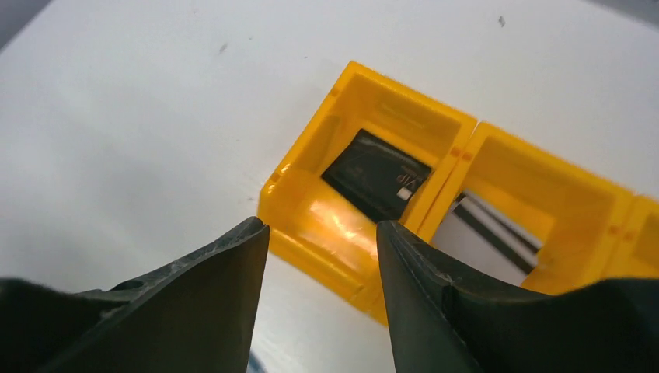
How far from the black credit card located at (377, 175) is the surface at (197, 190)? Answer in centimeters.
Answer: 19.1
Is the surface at (113, 81) more remote from the camera than the surface at (651, 263)? (Y/N)
Answer: Y
Does the black credit card located at (377, 175) lie beyond 20 cm of the camera? (Y/N)
Answer: Y
Q: distance between the surface at (594, 244) and the surface at (651, 263)? Answer in centimeters.
Answer: 8.4
Find the depth of the surface at (197, 190). Answer in centimeters.
Answer: 36.0
How far away does the surface at (324, 313) sit from the point where this was shot? Answer in centimeters.
Answer: 31.0
If I'm looking through this camera, how far away is the surface at (284, 134)? Answer in centimeters.
Answer: 36.6
What's the range from the camera to the surface at (250, 233)? Answer in centimeters.
Answer: 12.4
